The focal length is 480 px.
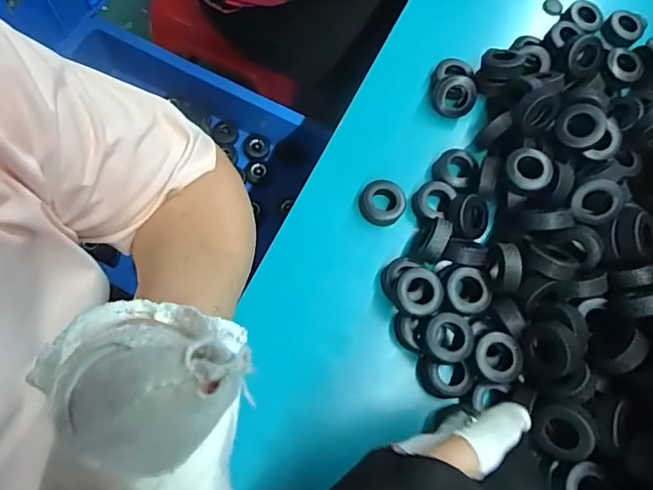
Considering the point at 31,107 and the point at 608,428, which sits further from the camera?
the point at 608,428

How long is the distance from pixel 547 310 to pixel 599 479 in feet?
0.368

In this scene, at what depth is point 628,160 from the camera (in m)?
0.431

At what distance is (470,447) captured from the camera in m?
0.258

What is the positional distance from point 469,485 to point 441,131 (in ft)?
1.049

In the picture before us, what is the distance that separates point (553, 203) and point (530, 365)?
12.8 cm

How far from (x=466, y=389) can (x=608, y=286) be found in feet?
0.442

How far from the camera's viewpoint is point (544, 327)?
34.9 cm

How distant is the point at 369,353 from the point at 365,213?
0.377 feet

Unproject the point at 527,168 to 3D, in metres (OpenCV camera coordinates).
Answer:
(0.159, -0.061, 0.389)

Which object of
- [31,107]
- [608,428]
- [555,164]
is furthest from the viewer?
[555,164]

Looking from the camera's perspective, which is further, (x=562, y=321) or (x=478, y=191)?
(x=478, y=191)

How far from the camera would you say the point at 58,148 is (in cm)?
23.5

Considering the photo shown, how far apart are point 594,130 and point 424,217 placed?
151mm

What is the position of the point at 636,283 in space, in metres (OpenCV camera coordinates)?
(0.229, 0.028, 0.367)

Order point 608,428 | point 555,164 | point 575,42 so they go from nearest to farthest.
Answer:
point 608,428 → point 555,164 → point 575,42

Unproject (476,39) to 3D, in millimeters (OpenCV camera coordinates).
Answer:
(188, -259, 607)

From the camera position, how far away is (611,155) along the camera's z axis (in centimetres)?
41.3

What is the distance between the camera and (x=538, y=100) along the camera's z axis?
1.315ft

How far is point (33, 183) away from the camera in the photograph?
22.3 centimetres

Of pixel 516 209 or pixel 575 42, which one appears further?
pixel 575 42

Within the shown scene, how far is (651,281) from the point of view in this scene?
1.196ft

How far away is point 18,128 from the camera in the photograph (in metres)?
0.215
